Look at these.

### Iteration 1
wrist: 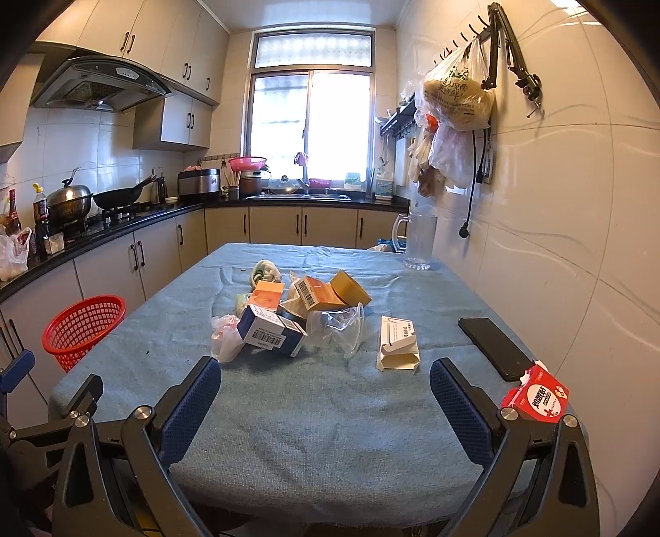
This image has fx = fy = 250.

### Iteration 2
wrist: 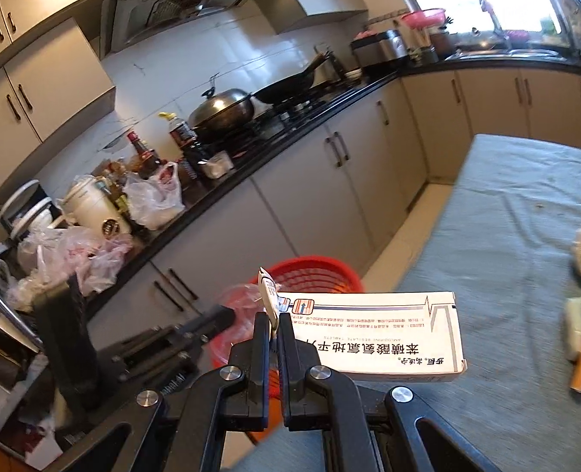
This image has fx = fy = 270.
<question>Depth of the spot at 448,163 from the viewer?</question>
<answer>139.2 cm</answer>
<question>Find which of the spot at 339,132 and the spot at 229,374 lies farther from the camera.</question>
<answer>the spot at 339,132</answer>
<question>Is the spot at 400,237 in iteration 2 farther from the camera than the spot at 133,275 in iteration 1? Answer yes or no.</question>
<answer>yes</answer>
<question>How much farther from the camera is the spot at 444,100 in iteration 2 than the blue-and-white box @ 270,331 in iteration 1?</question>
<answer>84.8 cm</answer>
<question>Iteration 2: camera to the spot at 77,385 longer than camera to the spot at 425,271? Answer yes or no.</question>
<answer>no</answer>
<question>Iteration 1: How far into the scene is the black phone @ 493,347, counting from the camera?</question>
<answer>32.1 cm</answer>
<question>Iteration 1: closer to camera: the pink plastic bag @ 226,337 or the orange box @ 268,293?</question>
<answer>the pink plastic bag</answer>
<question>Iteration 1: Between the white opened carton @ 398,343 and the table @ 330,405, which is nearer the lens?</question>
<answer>the table</answer>
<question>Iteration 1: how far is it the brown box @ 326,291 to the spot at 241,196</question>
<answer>161.2 cm</answer>
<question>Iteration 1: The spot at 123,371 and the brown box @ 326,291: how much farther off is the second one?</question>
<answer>15.4 cm</answer>
